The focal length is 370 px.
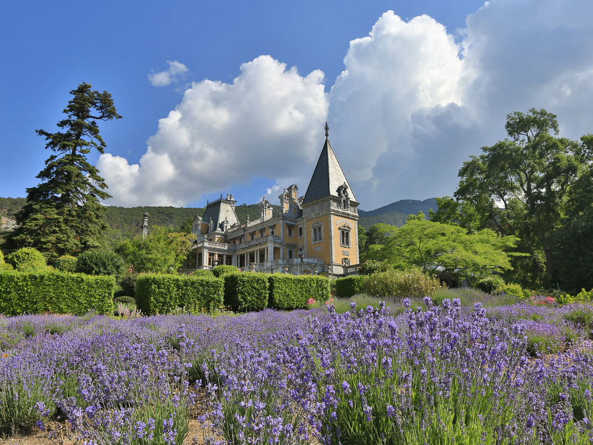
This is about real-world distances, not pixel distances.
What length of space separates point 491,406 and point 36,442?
13.1 feet

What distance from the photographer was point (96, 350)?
4.84 m

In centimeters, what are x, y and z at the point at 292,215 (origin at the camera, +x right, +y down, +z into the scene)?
(-51, -78, 4462)

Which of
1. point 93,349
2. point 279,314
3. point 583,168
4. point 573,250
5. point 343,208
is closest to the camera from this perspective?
point 93,349

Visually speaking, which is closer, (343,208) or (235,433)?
(235,433)

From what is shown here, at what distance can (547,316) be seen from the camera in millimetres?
7988

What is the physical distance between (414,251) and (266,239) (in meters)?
22.5

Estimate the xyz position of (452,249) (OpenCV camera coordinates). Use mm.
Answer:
(9506, 1665, 22733)

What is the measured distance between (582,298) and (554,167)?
21117 millimetres

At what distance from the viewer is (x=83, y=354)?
4408 mm

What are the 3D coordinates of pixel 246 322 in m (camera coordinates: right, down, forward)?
(-1.02, 2.06, 7.62)

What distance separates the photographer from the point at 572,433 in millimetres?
2505

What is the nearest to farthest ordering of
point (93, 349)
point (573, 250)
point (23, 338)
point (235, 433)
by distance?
1. point (235, 433)
2. point (93, 349)
3. point (23, 338)
4. point (573, 250)

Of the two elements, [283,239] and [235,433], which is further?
[283,239]

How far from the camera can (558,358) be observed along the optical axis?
410cm

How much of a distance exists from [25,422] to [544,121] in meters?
36.3

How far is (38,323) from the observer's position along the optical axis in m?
8.02

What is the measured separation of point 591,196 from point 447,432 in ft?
96.1

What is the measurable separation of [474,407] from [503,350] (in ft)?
2.61

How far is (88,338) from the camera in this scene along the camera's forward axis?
5.09 meters

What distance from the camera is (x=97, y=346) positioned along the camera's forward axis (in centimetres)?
493

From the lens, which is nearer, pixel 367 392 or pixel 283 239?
pixel 367 392

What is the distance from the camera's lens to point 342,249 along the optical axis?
38.5 meters
